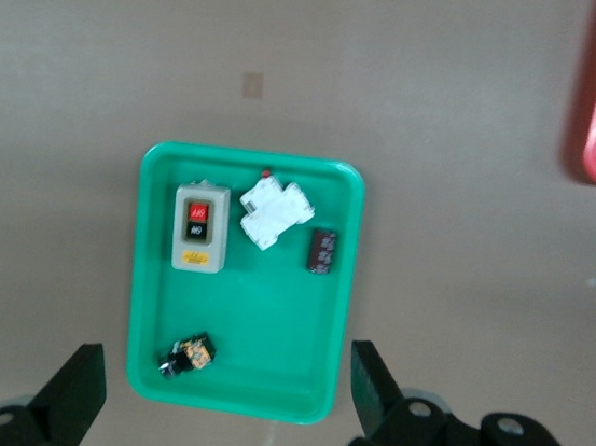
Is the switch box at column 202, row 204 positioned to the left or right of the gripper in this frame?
left
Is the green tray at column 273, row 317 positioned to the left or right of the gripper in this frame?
right
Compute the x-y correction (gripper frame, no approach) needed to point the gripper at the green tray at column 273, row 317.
right: 3 cm, then down: 13 cm
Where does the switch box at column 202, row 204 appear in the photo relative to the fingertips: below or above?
above
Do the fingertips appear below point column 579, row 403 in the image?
no
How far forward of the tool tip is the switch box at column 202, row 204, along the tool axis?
about 31 cm
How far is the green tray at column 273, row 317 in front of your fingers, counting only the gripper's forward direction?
about 36 cm
